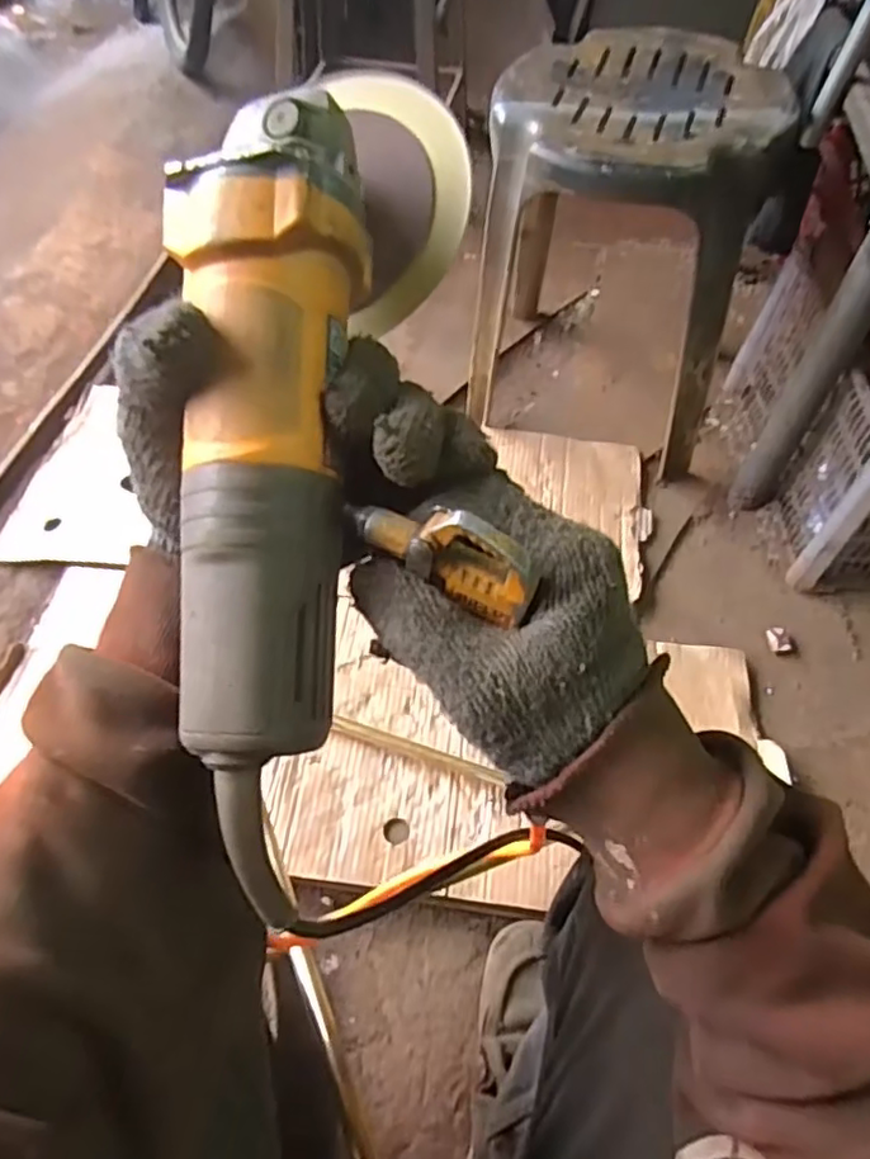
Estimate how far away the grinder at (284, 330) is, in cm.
28.5
